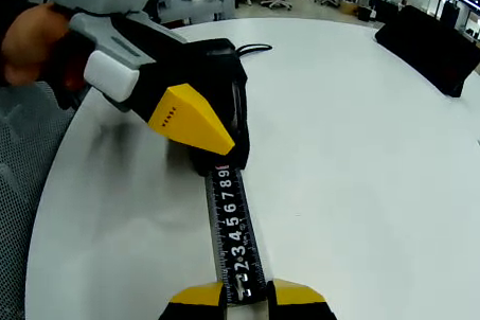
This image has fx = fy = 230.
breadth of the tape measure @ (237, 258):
2.5 cm
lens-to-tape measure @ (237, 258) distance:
12.0 cm
